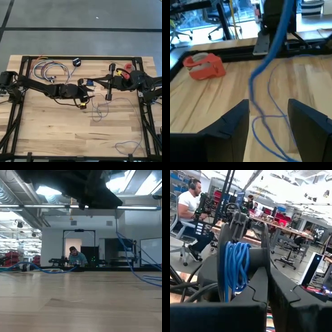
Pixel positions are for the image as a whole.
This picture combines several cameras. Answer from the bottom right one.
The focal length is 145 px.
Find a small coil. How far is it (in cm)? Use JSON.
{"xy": [235, 267], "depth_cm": 11.4}
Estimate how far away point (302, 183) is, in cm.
490.4
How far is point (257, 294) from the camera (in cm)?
6.4
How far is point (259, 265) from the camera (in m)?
0.117
